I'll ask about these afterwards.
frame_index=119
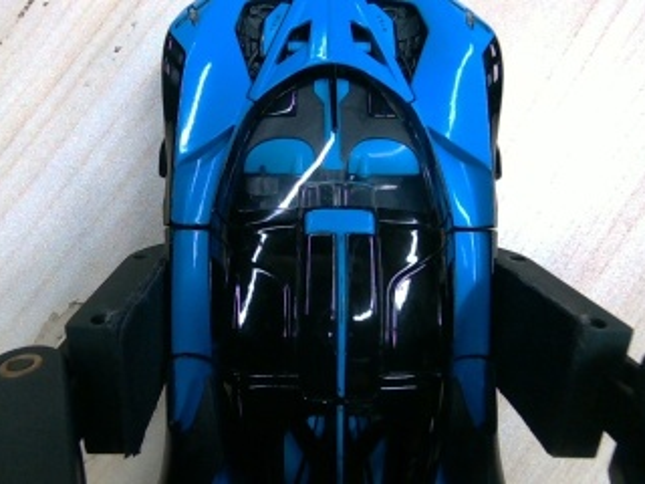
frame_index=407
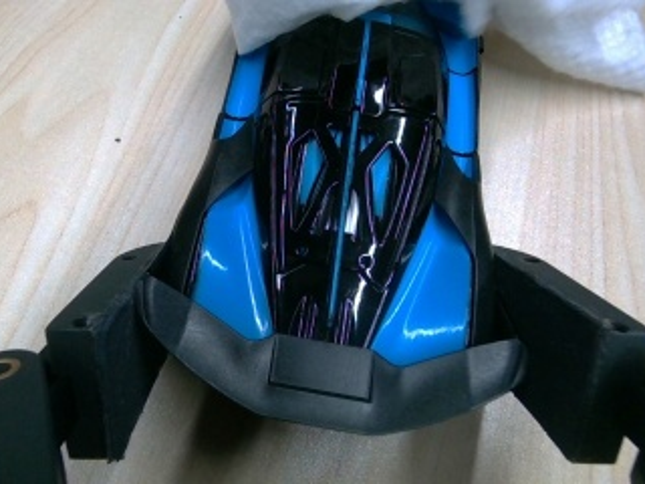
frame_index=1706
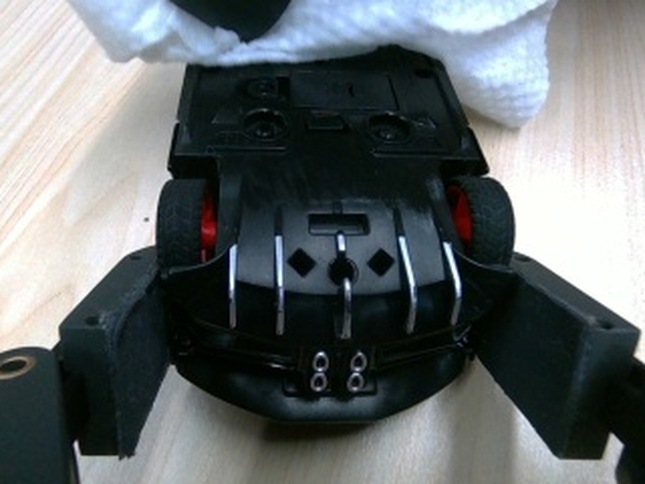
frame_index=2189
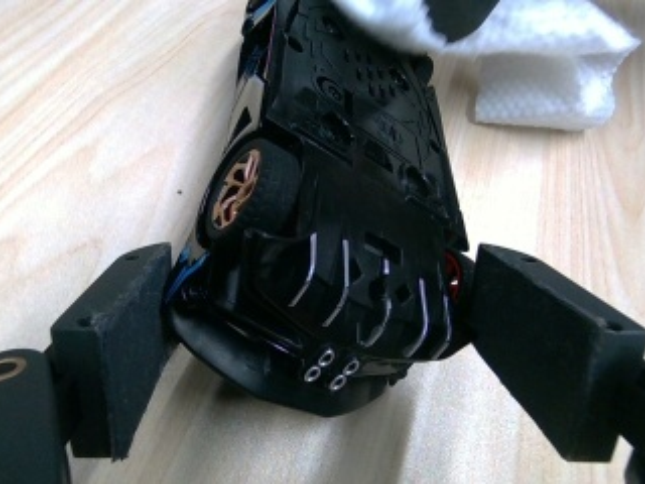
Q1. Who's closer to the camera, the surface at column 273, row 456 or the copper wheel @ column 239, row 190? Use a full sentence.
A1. Between the surface at column 273, row 456 and the copper wheel @ column 239, row 190, the one that comes first in depth is the copper wheel @ column 239, row 190.

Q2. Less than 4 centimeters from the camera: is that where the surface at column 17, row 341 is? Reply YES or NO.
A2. NO

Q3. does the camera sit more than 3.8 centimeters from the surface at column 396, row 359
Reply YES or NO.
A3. YES

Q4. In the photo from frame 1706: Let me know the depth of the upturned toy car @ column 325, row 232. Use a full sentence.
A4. The upturned toy car @ column 325, row 232 appears at a camera distance of 7.3 centimeters.

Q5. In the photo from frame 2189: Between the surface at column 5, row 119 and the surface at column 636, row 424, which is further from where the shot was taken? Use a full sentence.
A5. Out of the surface at column 636, row 424 and the surface at column 5, row 119, the one further from the camera is the surface at column 5, row 119.

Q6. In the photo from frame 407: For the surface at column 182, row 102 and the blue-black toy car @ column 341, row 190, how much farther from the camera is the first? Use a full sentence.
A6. The surface at column 182, row 102 is farther from the camera than the blue-black toy car @ column 341, row 190 by 5.3 centimeters.

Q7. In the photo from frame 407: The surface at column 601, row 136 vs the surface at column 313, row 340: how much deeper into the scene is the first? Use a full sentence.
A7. Behind the surface at column 313, row 340, at a greater camera distance, sits the surface at column 601, row 136, by 7.5 centimeters.

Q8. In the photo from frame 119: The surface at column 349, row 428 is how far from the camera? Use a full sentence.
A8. The estimated depth of the surface at column 349, row 428 from the camera is 6.8 centimeters.

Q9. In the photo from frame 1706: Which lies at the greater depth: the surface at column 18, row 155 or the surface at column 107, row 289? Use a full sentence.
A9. Of the surface at column 18, row 155 and the surface at column 107, row 289, the camera is farther from the surface at column 18, row 155.

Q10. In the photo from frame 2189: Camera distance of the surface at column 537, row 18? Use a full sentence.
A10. The surface at column 537, row 18 is at a depth of 14.9 centimeters.

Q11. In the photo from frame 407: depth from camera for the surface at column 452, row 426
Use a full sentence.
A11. The depth of the surface at column 452, row 426 is 10.3 centimeters.

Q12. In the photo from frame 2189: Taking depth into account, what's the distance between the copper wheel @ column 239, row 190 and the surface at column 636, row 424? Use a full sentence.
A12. The actual distance between the copper wheel @ column 239, row 190 and the surface at column 636, row 424 is close to 7.0 centimeters.

